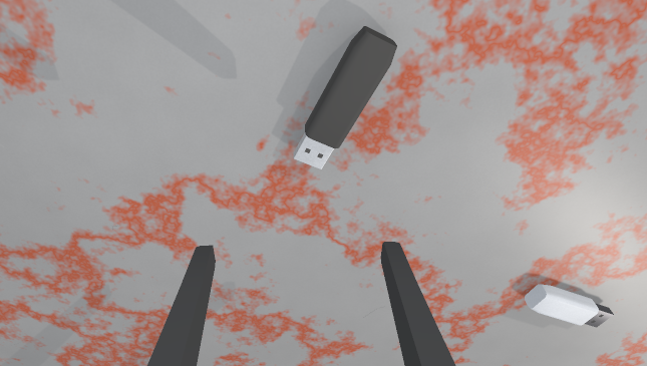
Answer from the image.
| which farther point (400, 133) or the USB stick @ (345, 95) | Point (400, 133) |
| proximity winner point (559, 166) vs point (123, 311) | Point (559, 166) |
| farther one between point (574, 31) and point (628, 235) | Point (628, 235) |
| spatial distance point (9, 233) to the USB stick @ (345, 95) | 16 cm |
